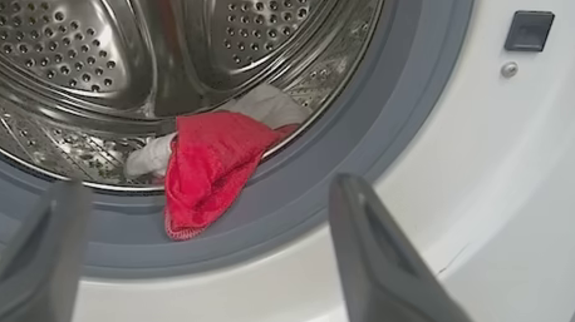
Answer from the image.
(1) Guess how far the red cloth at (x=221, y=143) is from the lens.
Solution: 42.4 cm from the camera.
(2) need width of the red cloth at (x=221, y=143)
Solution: Looks like 5.3 cm.
